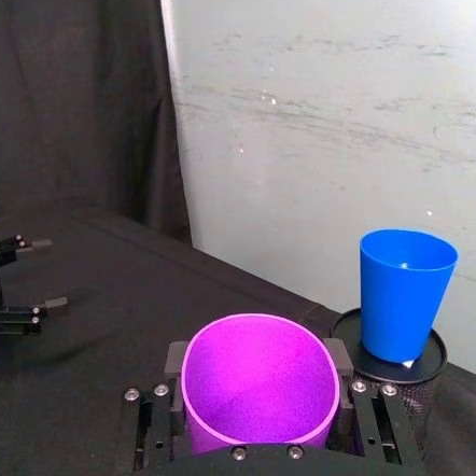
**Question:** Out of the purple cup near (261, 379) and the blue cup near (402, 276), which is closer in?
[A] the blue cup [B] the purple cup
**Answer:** [B]

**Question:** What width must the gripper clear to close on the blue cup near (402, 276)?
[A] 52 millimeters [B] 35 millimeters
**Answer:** [A]

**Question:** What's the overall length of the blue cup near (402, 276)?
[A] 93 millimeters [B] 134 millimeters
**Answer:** [A]

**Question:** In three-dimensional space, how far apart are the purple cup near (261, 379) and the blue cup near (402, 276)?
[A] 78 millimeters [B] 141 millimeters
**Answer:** [B]

